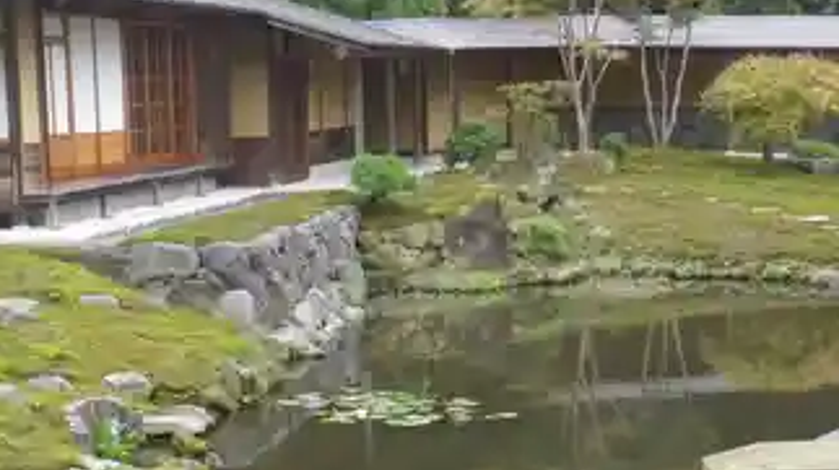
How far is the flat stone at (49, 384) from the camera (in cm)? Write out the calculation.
Opposite edges: (27, 381), (71, 385)
Actual size ≈ 37.1 cm
Size in pixels = sqrt((71 - 27)^2 + (385 - 381)^2) = 44 px
Focal length ≈ 1610 px
Depth = focal length * actual size / size in pixels = 1610 * 37.1 / 44 = 1357.5 cm
